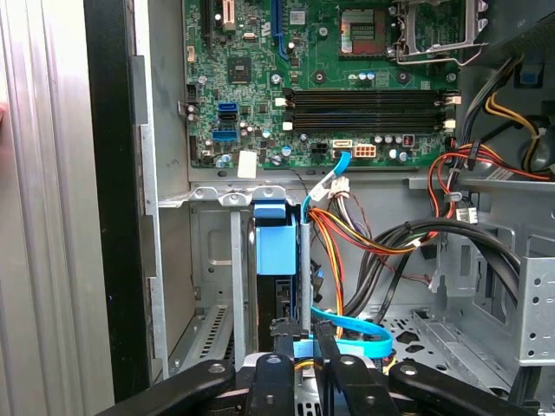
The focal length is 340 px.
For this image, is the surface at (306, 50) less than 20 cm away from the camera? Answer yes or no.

no

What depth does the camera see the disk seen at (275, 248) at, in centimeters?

around 18.4 cm

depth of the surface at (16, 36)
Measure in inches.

around 12.6 in

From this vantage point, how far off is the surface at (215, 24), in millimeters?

around 302 mm

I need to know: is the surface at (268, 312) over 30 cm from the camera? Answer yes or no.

no

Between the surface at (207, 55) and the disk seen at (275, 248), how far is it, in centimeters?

around 21.1 cm

